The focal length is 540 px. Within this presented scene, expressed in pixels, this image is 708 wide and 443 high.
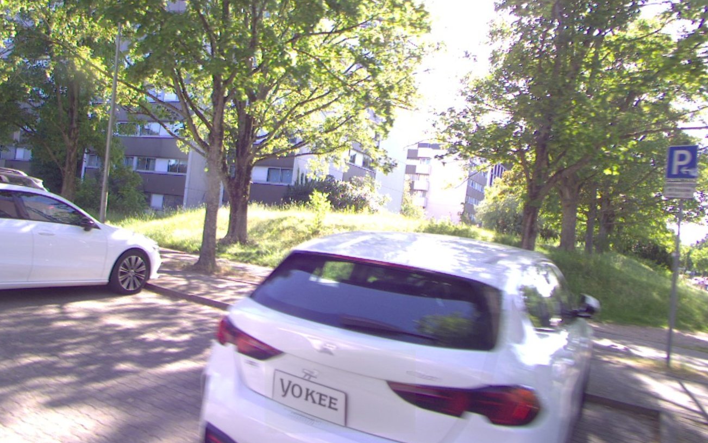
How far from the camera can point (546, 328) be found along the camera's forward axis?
2934 millimetres

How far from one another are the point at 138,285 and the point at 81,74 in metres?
16.7

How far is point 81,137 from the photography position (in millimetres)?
22757

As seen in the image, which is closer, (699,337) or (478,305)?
(478,305)

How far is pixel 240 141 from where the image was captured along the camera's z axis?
671 inches

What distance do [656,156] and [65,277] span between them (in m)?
18.6

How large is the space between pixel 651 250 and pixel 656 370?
2220 inches

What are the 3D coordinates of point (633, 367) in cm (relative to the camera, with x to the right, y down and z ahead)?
(355, 180, 710)

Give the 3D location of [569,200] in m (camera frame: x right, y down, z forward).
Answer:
(7.98, -0.75, 20.66)

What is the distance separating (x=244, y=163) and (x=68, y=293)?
1005 centimetres

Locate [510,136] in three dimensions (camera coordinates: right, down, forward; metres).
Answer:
(3.90, -2.06, 13.84)

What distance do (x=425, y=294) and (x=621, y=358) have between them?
6560 millimetres

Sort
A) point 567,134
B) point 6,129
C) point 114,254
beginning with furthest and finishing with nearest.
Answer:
1. point 6,129
2. point 567,134
3. point 114,254

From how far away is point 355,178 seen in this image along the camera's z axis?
140 feet

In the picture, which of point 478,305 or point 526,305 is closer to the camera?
point 478,305

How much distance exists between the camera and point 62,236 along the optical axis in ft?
22.1

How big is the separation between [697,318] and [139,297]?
13564 millimetres

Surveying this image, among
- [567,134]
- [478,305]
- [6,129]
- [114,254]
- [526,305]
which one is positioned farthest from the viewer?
[6,129]

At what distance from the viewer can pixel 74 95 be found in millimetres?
21358

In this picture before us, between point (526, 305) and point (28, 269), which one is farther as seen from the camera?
point (28, 269)

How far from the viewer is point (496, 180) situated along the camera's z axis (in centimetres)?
3855

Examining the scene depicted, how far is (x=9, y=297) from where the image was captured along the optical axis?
665cm

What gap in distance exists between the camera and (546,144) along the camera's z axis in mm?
12466
